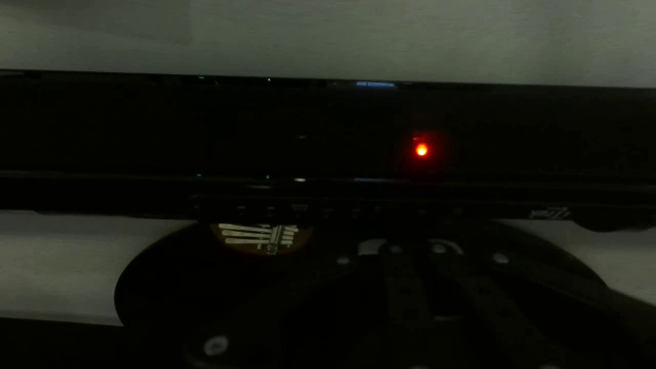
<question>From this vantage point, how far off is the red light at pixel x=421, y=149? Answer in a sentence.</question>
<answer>The red light at pixel x=421, y=149 has a depth from the camera of 16.5cm.</answer>
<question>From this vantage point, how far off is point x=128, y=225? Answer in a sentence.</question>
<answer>Point x=128, y=225 has a depth from the camera of 27.0cm.</answer>
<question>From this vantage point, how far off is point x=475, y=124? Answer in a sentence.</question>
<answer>Point x=475, y=124 has a depth from the camera of 17.2cm.</answer>
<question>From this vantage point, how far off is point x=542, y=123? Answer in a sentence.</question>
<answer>Point x=542, y=123 has a depth from the camera of 17.4cm.</answer>
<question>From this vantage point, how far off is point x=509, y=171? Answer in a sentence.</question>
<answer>Point x=509, y=171 has a depth from the camera of 16.2cm.</answer>
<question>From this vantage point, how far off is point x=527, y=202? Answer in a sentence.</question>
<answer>Point x=527, y=202 has a depth from the camera of 16.2cm.</answer>
